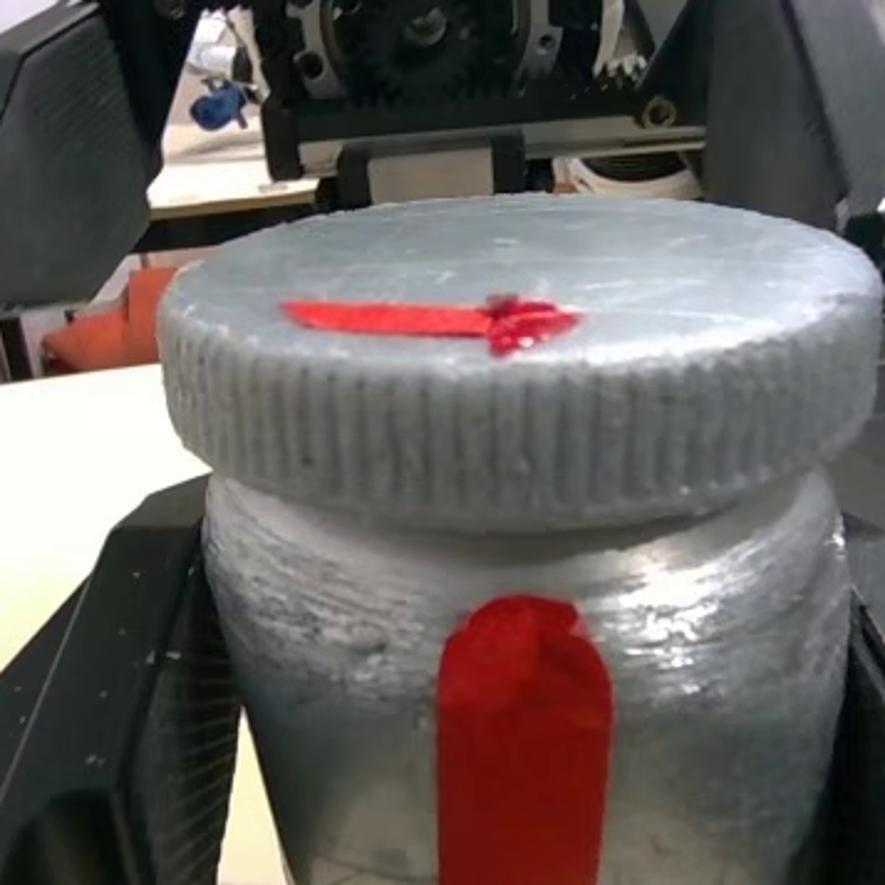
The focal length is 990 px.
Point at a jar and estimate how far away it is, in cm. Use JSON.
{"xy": [521, 784], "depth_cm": 6.0}
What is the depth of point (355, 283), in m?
0.068
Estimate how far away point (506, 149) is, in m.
0.150
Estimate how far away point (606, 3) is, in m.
0.142
